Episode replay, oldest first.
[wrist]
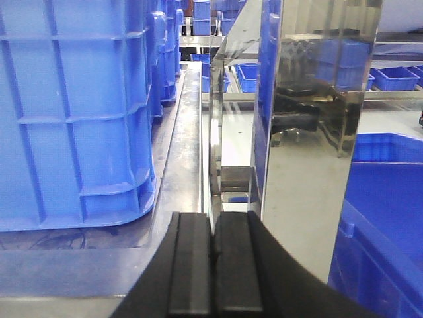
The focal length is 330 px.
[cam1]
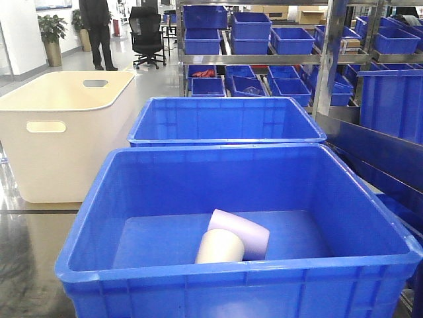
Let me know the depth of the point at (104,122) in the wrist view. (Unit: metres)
0.216
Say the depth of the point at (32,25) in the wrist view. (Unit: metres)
0.186
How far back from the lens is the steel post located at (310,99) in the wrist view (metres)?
0.171
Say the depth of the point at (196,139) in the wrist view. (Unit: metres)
0.425
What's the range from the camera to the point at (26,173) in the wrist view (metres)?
0.215
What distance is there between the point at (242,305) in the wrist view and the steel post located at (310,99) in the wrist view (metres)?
0.129
